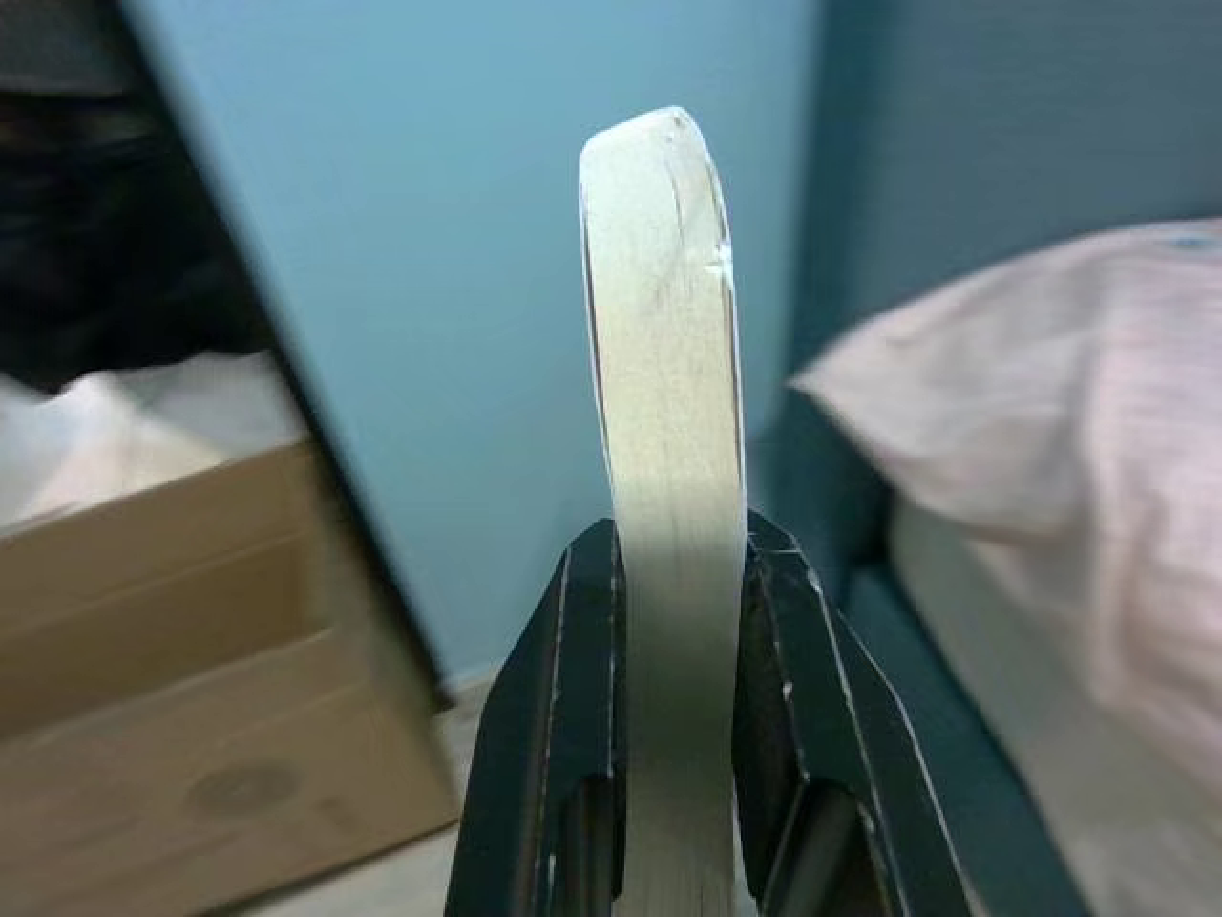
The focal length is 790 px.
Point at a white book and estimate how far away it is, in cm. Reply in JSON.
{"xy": [659, 268], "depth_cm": 8.5}
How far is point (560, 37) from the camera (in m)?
0.47
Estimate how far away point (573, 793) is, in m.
0.06
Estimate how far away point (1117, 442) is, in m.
0.43
